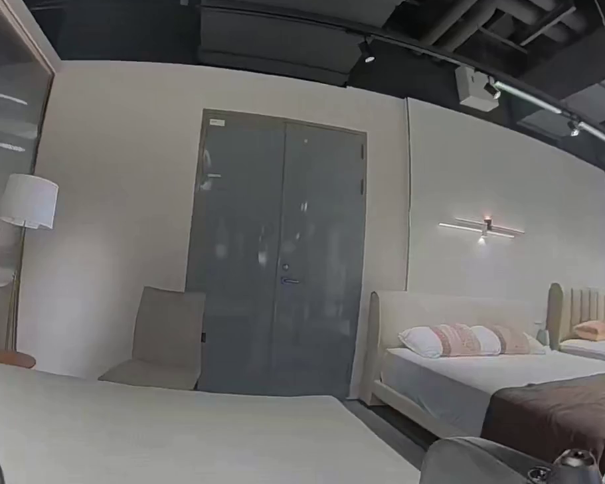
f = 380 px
- Am I right that the spot at pixel 68,354 is closer to the camera than the spot at pixel 498,315, or not?
Options: No | Yes
- Yes
- Am I right that the spot at pixel 448,356 is closer to the camera than the spot at pixel 298,164, or not?
Options: No | Yes
- Yes
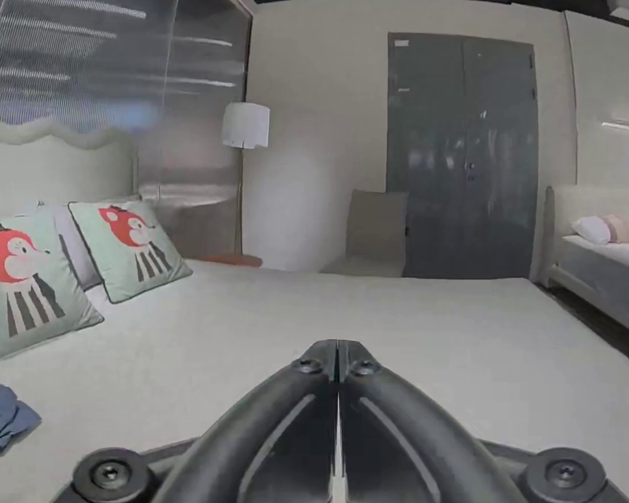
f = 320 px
- Am I right that the spot at pixel 413,420 is closer to the camera than the spot at pixel 482,317, or not?
Options: Yes | No
- Yes
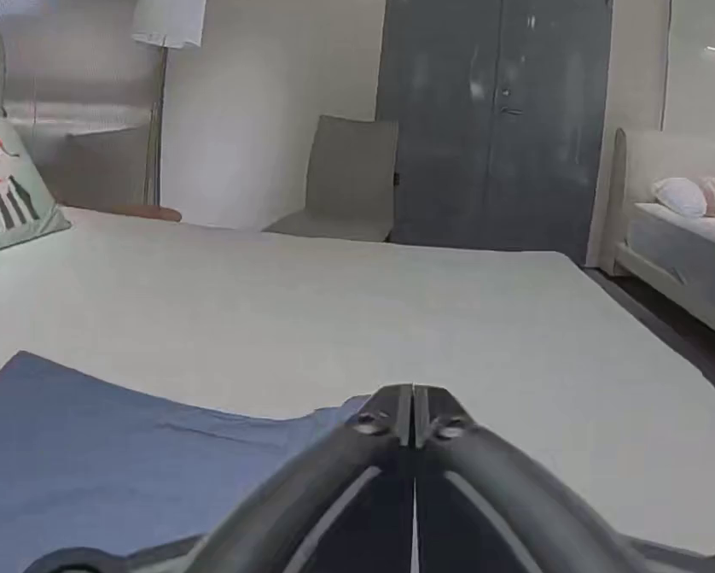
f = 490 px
- Am I right that the spot at pixel 694,232 is closer to the camera than the spot at pixel 103,330, or not?
Options: No | Yes
- No
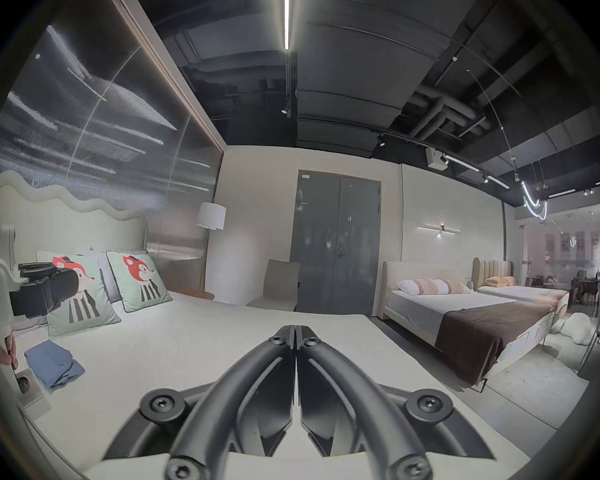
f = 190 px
- Am I right that the spot at pixel 416,295 is closer to the camera than the spot at pixel 306,286, or not?
Options: No | Yes
- Yes
